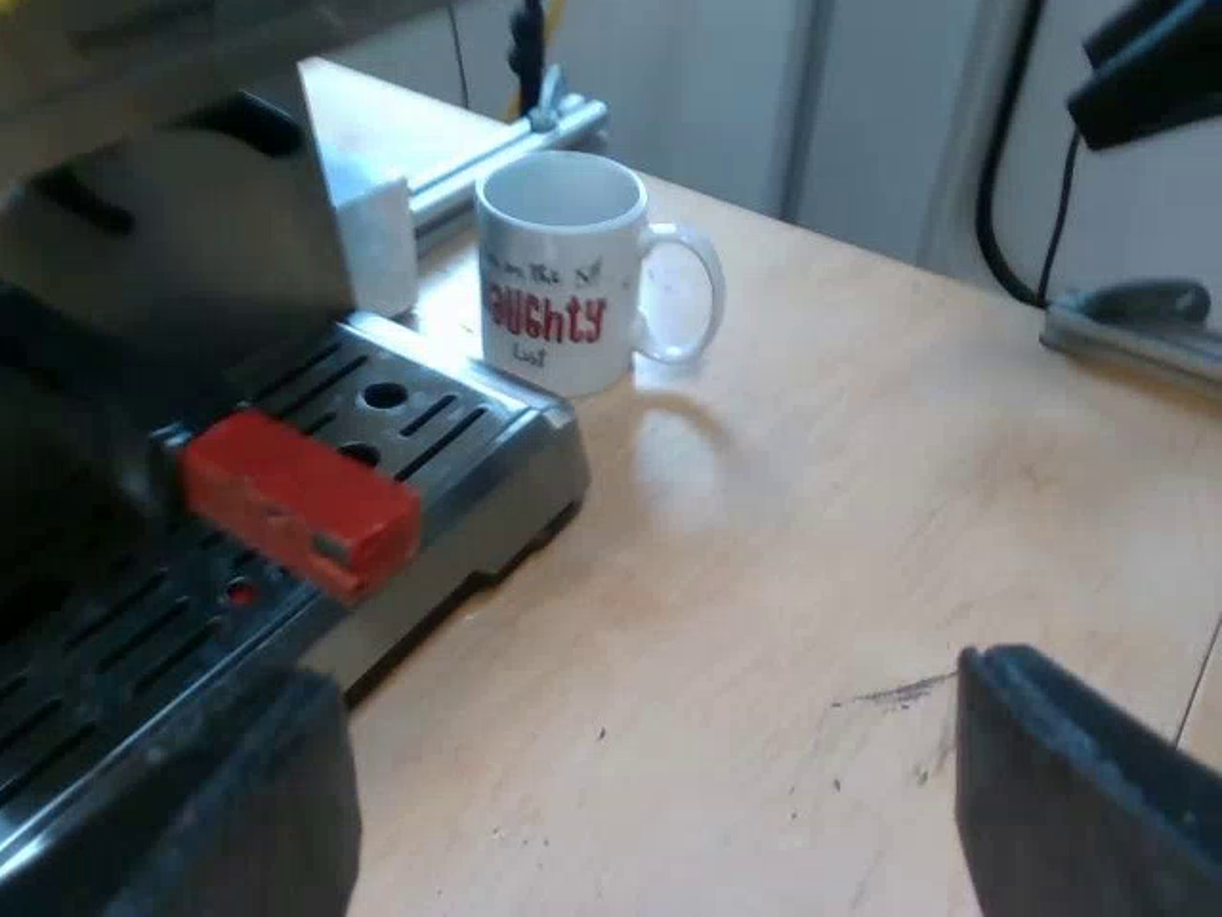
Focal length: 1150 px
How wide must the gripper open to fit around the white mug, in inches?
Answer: 4.6 in
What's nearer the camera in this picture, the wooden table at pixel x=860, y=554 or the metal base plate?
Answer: the wooden table
